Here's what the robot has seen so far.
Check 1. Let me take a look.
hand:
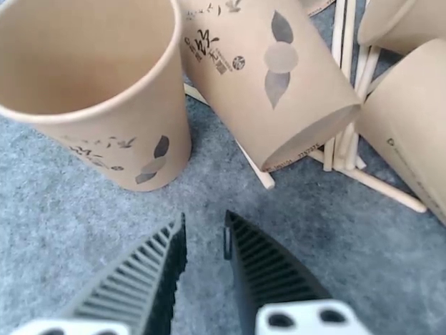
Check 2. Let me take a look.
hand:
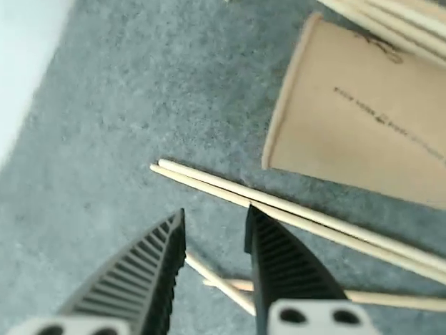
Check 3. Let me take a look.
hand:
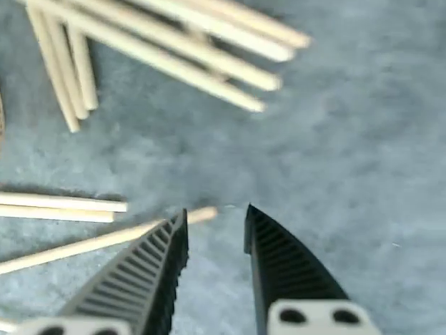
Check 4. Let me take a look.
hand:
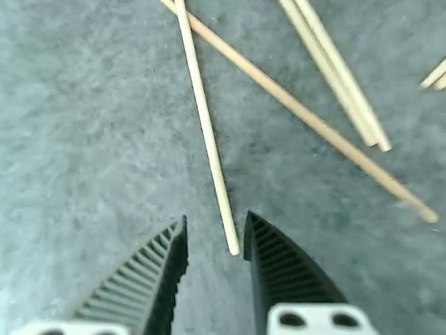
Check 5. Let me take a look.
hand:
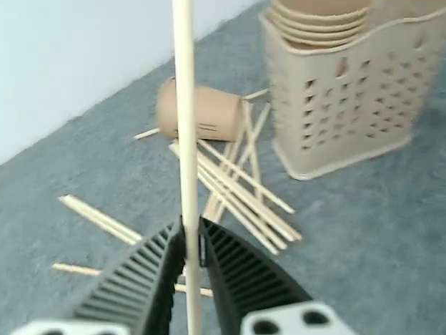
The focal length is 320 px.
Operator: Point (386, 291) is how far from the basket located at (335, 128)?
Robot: Approx. 14.3 centimeters.
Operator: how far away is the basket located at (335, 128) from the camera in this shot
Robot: Approx. 29.9 centimeters.
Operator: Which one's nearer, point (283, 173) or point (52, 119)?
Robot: Point (283, 173).
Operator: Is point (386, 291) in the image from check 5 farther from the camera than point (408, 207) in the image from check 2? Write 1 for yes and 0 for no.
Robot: 1
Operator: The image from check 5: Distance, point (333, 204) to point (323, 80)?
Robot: Approx. 12.3 centimeters.
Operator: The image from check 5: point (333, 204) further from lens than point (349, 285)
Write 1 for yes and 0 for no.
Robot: 1
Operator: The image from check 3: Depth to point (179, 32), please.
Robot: Approx. 13.0 centimeters.
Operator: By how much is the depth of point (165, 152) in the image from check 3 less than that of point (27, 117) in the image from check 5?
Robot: 31.5 centimeters.
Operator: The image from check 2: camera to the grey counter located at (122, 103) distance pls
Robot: Approx. 24.0 centimeters.
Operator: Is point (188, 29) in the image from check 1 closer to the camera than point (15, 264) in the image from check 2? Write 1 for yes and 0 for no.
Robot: 1
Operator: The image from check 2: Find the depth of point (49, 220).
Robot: Approx. 26.9 centimeters.
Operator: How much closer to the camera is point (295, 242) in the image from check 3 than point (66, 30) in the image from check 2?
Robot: 15.4 centimeters.
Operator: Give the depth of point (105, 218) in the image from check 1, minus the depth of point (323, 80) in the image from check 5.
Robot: -8.8 centimeters.
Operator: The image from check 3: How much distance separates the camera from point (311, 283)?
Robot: Approx. 8.7 centimeters.
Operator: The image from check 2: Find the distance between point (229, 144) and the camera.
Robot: Approx. 21.1 centimeters.
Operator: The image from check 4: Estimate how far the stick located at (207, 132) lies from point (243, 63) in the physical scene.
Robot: Approx. 4.3 centimeters.
